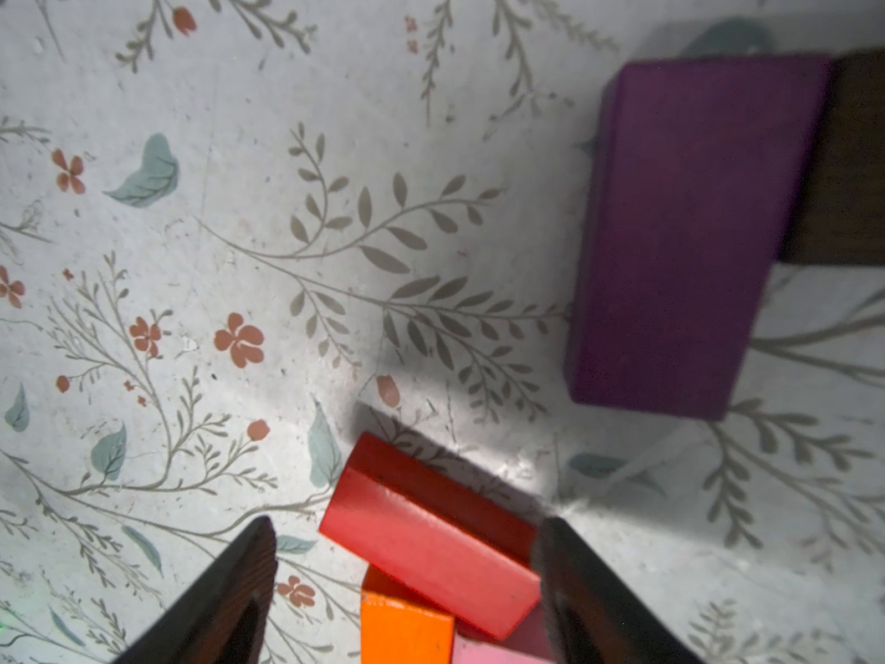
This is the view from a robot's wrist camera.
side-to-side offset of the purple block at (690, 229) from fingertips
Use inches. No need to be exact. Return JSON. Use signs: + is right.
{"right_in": 2}

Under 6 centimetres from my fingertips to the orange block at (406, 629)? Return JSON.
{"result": true}

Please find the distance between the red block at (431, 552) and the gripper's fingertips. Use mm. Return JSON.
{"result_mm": 10}

